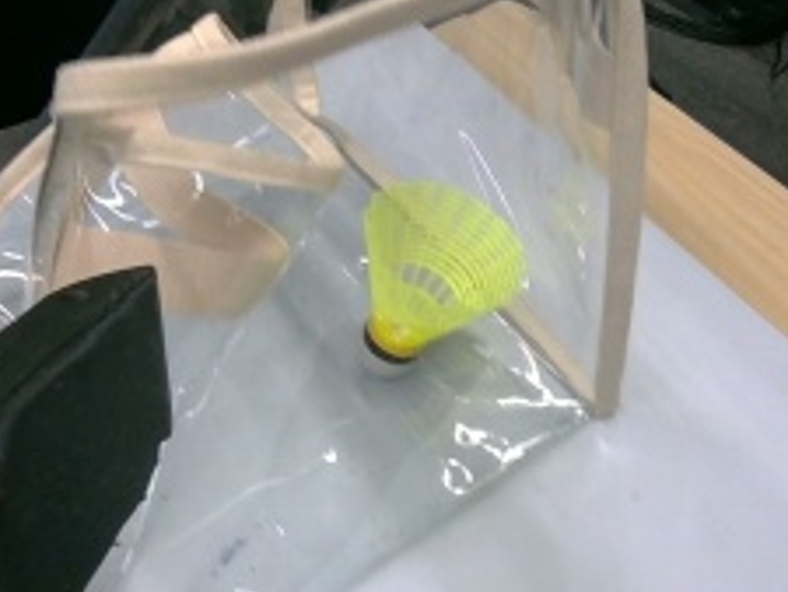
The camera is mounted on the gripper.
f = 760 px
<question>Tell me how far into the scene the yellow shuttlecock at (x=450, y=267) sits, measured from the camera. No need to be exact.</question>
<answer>12 inches</answer>
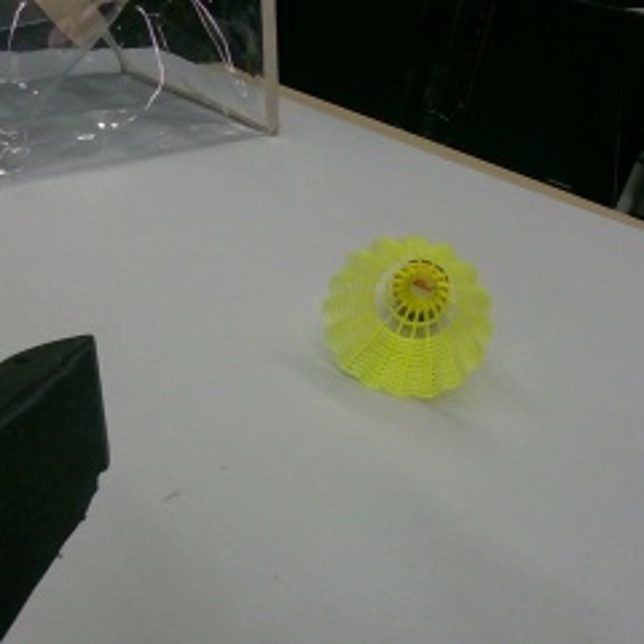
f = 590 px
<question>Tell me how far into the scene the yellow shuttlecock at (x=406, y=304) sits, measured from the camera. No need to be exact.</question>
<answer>10 inches</answer>
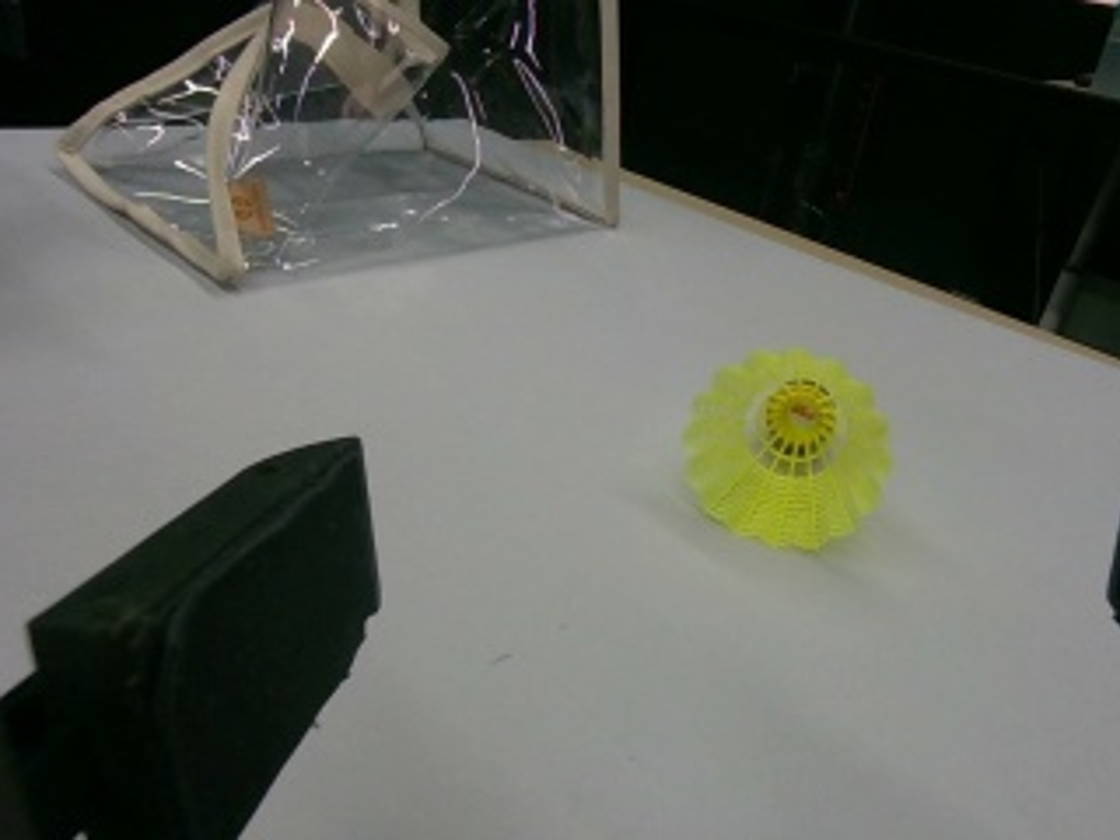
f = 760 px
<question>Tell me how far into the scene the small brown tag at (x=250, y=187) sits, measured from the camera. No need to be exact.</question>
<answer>14 inches</answer>
